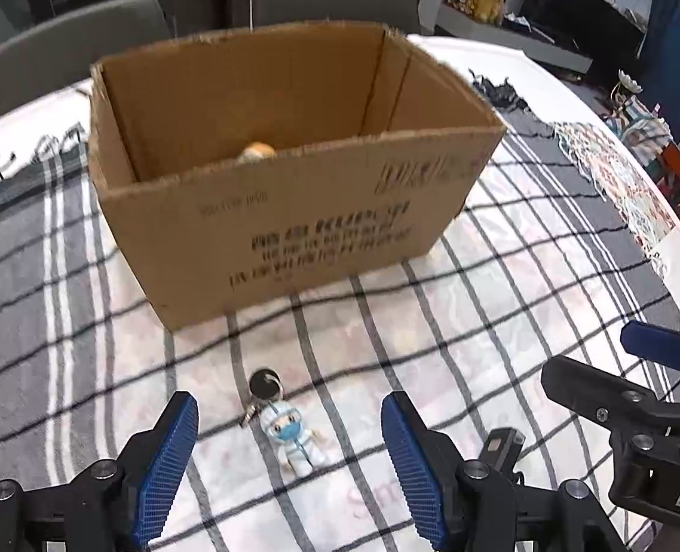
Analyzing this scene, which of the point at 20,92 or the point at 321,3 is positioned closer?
the point at 20,92

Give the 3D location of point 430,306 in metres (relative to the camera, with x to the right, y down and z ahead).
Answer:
(0.076, 0.025, 0.300)

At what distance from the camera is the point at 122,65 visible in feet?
0.611

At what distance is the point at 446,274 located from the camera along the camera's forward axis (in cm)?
32.0

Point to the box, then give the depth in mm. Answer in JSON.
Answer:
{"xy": [293, 221], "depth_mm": 192}

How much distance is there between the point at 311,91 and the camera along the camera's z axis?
28.6cm

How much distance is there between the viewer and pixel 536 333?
0.308 metres

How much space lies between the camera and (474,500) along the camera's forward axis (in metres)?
0.067

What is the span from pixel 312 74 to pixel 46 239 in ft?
0.933

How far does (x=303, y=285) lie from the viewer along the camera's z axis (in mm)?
271

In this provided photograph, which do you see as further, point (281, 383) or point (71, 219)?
point (71, 219)

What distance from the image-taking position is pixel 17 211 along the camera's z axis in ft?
0.897

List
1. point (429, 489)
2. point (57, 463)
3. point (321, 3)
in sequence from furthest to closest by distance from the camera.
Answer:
point (321, 3)
point (57, 463)
point (429, 489)

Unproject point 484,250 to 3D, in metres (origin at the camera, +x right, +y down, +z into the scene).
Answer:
(0.144, -0.027, 0.345)

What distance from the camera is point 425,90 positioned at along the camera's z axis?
0.836ft

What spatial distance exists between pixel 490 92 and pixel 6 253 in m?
0.711

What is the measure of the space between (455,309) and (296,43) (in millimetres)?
249

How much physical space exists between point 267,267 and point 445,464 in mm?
170
